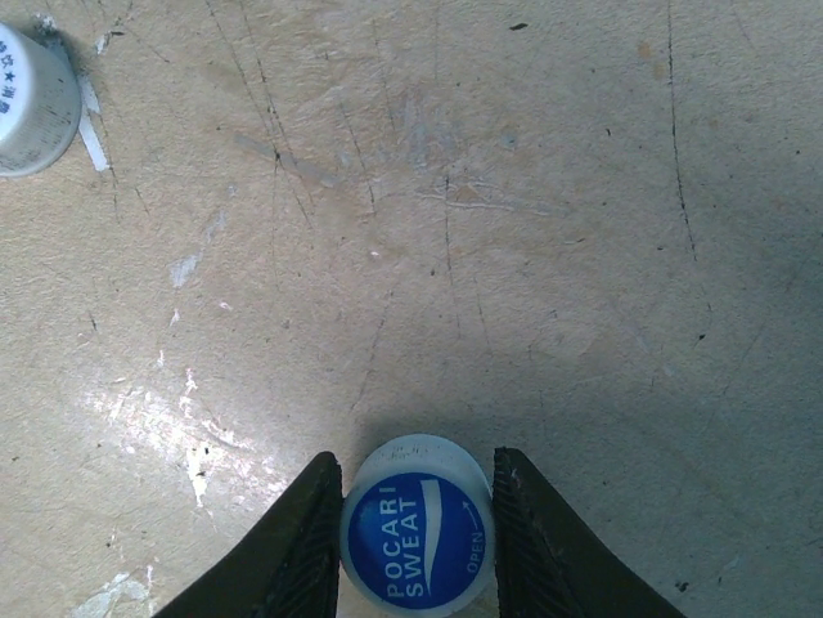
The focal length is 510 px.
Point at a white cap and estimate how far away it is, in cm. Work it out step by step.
Position in the image: (27, 101)
Edge pixels: (42, 44), (42, 170)
Apparent size = 170 - 44 = 126 px
Actual size ≈ 2.6 cm
Depth = focal length · actual size / apparent size = 510 · 2.6 / 126 = 10.5 cm
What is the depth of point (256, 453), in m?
0.10
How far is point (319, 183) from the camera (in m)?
0.11
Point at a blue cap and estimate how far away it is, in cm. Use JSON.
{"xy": [418, 541], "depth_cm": 8.6}
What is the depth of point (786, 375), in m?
0.10
